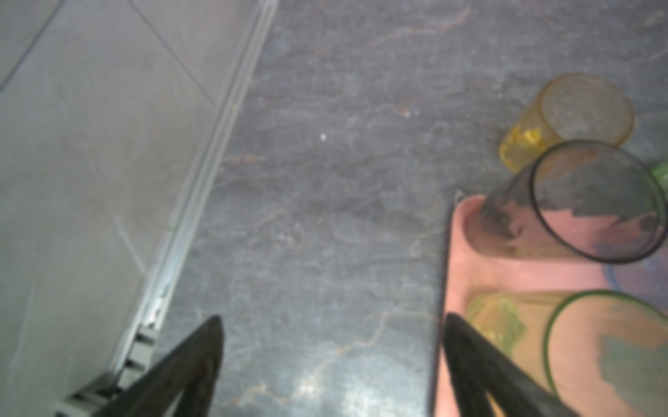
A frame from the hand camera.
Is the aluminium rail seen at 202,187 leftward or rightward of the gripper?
Left
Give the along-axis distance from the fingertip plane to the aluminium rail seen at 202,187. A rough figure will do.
10 in
